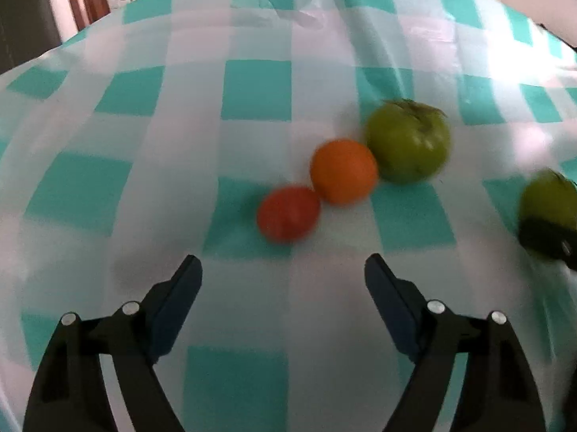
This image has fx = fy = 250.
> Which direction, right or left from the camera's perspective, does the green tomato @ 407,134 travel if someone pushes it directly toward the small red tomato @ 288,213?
left
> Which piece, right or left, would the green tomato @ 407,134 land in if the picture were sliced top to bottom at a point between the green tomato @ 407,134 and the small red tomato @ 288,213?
right
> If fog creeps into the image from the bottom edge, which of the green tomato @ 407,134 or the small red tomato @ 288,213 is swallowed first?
the small red tomato
